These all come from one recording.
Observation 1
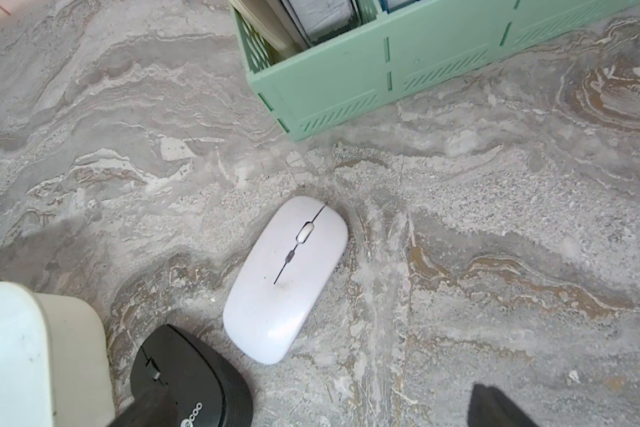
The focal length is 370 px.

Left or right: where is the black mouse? left
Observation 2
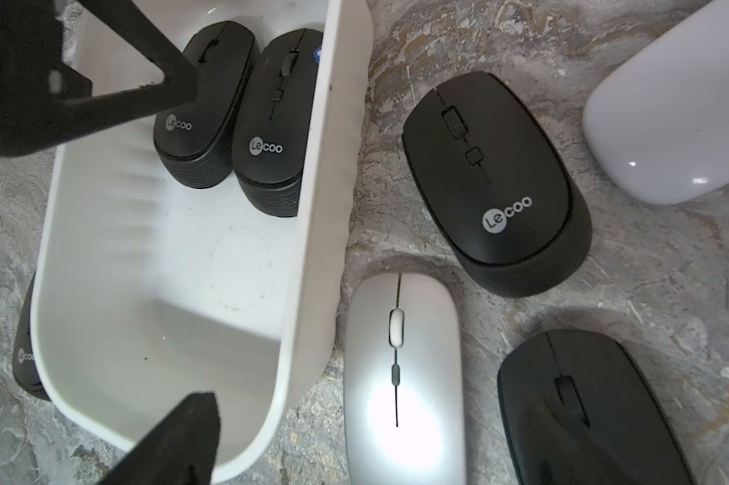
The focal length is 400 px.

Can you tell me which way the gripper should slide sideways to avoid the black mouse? left
